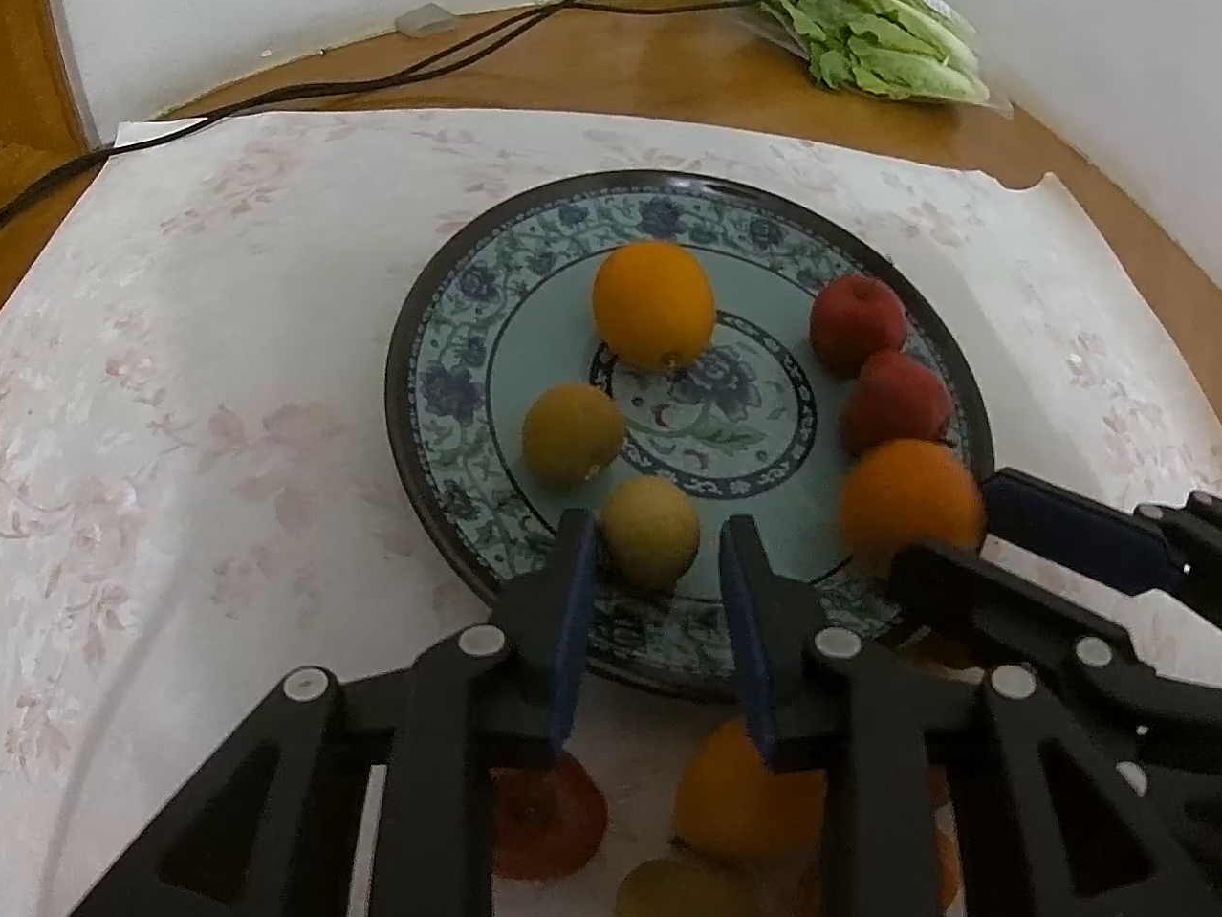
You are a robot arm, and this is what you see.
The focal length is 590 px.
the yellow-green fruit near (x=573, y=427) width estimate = 2.5 cm
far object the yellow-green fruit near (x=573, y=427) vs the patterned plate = The patterned plate
